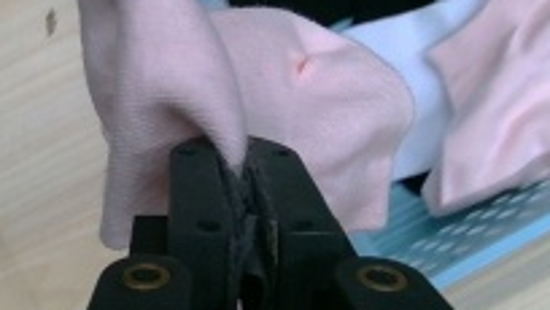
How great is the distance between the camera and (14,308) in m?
0.295

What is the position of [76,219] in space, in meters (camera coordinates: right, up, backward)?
(-0.108, -0.035, -0.306)

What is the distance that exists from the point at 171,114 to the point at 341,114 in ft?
0.163

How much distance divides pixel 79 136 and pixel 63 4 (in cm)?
7.9

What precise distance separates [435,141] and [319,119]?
180 mm

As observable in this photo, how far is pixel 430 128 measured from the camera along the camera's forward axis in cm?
31.4

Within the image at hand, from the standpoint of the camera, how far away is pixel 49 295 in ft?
0.979

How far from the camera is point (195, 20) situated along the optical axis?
10.9cm

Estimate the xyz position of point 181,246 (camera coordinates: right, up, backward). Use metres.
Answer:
(-0.013, -0.013, -0.080)

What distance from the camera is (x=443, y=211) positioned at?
0.284 m

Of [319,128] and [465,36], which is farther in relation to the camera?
[465,36]

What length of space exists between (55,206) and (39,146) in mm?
35

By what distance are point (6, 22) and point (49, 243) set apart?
130 millimetres

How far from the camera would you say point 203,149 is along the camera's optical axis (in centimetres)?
11.2

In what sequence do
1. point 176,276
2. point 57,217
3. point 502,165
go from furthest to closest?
point 57,217, point 502,165, point 176,276

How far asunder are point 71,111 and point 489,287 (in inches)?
9.41

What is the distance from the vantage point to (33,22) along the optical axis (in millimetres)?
320

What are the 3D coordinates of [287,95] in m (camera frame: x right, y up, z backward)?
(0.002, 0.014, -0.144)

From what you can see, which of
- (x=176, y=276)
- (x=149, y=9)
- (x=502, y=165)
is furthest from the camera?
(x=502, y=165)

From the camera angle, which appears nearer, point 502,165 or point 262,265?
point 262,265

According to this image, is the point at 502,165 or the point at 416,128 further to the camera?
the point at 416,128

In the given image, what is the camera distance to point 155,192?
0.138 m

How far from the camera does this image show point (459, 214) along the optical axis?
0.305m
